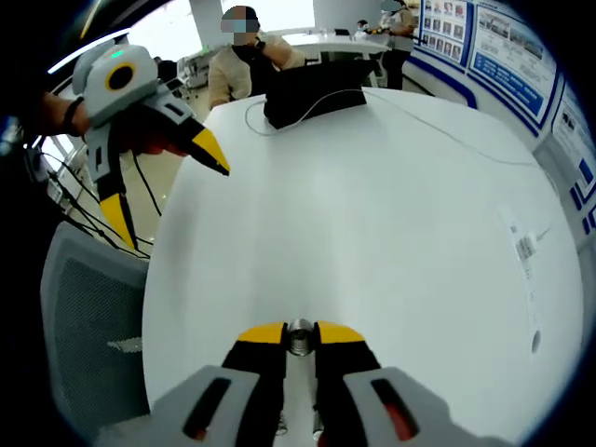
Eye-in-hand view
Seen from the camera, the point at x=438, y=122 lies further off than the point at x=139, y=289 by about 0.122 metres.
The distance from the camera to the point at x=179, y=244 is 0.231 metres.
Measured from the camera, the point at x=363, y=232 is 0.215 metres away.
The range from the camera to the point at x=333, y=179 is 0.258 metres.
